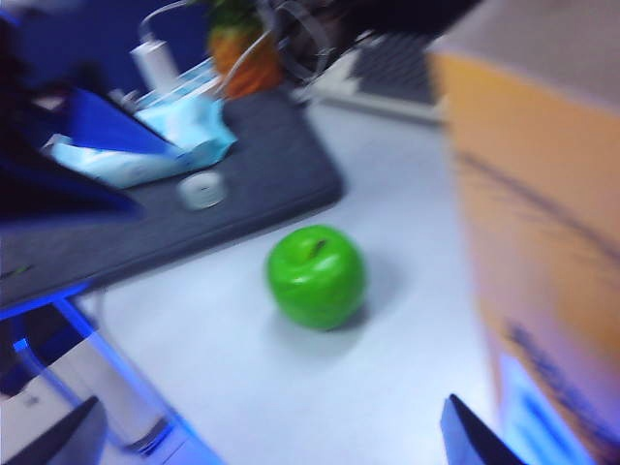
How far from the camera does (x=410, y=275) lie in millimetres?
390

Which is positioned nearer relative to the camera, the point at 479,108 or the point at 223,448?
the point at 479,108

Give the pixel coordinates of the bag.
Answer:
[542,223]

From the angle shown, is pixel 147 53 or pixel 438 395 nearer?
pixel 438 395

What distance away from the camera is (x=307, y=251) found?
33.8cm

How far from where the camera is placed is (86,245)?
0.473 meters

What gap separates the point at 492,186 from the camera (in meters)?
0.089

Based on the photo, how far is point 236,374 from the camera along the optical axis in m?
0.353

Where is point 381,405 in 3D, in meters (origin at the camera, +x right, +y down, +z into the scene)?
(0.046, 0.123, 0.312)

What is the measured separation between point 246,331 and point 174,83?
501 mm

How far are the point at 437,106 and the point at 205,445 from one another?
42.9 centimetres

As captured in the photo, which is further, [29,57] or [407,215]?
[29,57]

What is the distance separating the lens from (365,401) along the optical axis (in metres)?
0.316

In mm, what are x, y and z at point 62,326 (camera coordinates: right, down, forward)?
(-493, 187, 863)

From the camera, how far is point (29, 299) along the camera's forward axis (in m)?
0.436

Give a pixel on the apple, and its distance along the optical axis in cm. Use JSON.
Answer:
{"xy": [317, 276], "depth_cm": 32.3}

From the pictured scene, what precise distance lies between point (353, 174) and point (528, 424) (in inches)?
15.95

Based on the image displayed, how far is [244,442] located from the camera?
12.31 inches

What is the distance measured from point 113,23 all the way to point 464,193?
0.729m
